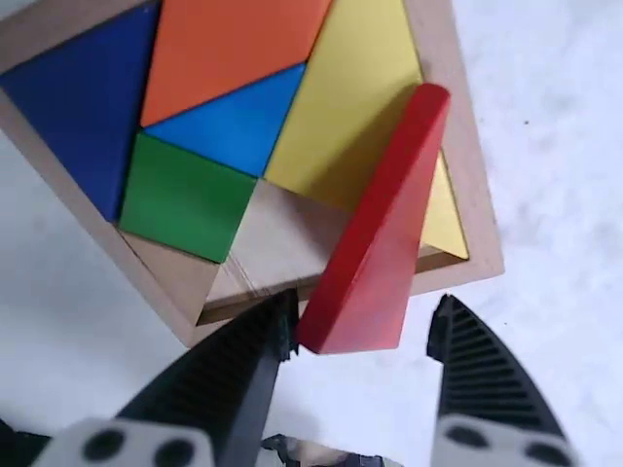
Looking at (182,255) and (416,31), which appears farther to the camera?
(182,255)

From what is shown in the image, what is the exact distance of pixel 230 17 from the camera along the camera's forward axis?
9.4 centimetres

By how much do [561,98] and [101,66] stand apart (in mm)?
113

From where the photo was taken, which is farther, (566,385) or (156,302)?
(566,385)

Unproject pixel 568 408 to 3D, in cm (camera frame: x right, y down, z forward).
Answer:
(11.4, 8.1, 20.4)

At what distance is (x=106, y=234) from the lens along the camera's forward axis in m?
0.136

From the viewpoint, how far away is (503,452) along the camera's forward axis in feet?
0.234

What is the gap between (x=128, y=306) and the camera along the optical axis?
0.171 metres

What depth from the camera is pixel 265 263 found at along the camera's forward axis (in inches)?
5.94

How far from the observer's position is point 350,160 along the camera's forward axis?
11.5 cm

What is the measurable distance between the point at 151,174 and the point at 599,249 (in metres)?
0.140

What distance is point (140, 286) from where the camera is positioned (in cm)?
14.8

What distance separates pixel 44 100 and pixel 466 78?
0.102 metres

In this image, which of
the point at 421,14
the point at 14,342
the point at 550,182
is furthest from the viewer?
the point at 14,342

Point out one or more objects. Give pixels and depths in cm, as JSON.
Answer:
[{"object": "dark blue triangle", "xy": [72, 96], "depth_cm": 10.8}, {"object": "light blue triangle", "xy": [228, 123], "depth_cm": 10.9}, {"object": "green square", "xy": [184, 200], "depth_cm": 12.5}, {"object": "tray floor", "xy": [282, 244], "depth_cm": 14.5}, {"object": "yellow triangle", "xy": [356, 106], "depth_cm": 10.6}]

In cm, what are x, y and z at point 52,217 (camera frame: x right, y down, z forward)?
(-8.8, -0.5, 14.3)

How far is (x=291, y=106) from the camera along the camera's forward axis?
0.106 meters

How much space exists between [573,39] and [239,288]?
0.124 metres
